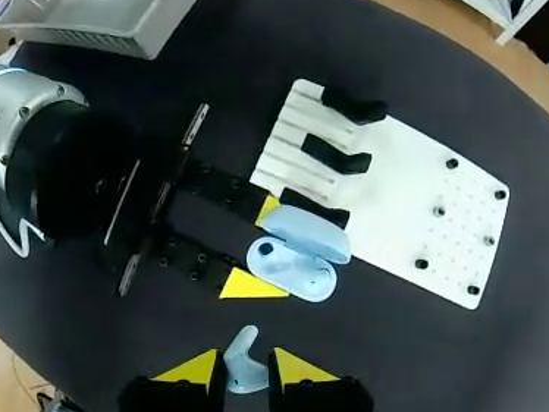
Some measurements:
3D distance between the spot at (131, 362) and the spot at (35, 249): 7.7 inches
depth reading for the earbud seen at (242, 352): 4.1 inches
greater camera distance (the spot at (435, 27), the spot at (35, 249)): the spot at (435, 27)
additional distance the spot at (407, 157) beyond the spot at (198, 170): 5.5 inches
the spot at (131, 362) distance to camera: 11.6 inches
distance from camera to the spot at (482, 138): 12.9 inches
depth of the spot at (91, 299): 12.0 inches
